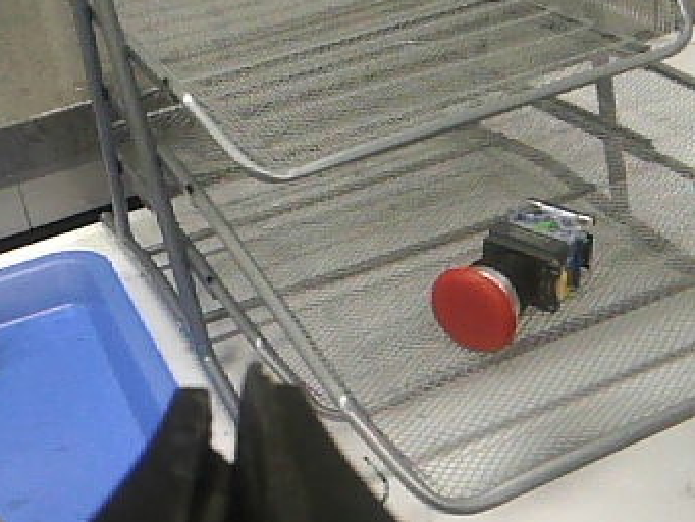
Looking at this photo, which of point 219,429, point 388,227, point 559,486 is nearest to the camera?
point 559,486

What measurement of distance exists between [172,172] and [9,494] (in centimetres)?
18.3

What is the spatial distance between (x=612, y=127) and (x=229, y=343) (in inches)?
10.30

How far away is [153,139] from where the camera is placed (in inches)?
20.33

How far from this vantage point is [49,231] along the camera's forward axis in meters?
0.740

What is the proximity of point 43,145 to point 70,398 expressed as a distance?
223 mm

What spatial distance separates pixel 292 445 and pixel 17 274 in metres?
0.565

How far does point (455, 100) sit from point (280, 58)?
12.7cm

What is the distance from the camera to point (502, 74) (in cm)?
50.1

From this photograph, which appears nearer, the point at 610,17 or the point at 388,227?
the point at 610,17

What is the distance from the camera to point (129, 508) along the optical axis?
0.291 ft

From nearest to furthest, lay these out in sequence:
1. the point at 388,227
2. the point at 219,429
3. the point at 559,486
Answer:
the point at 559,486 < the point at 219,429 < the point at 388,227

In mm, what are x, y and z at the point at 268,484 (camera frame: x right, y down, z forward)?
(-7, 21, 94)

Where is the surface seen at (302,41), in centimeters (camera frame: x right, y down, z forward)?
(-2.6, -12.8, 58.1)

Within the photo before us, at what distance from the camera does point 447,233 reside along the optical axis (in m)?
0.653

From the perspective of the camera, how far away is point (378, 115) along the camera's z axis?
1.558 ft

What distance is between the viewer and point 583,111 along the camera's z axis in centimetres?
63.2

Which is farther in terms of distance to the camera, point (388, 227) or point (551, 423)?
point (388, 227)

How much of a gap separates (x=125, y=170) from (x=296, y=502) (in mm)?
582

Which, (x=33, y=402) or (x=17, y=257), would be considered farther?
(x=17, y=257)

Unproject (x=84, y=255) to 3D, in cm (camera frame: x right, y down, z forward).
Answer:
(-17.1, -0.3, 63.9)

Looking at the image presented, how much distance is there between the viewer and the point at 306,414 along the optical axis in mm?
109

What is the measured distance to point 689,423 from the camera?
1.641ft
